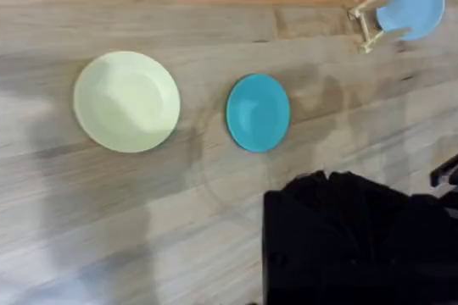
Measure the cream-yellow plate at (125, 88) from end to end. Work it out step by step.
Physical size ~ 11.4 cm
Endpoints: (127, 52), (127, 152)
Size in the image = 152 - 52 = 100 px
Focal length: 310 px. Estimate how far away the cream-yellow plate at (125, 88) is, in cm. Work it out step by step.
Depth = focal length * physical size / size in the image = 310 * 11.4 / 100 = 35.3 cm
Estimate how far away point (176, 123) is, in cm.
39.7
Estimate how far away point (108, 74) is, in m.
0.34
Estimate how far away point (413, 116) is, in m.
0.73
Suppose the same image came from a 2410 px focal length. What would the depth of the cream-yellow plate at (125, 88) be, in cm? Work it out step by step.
Depth = focal length * physical size / size in the image = 2410 * 11.4 / 100 = 274.7 cm
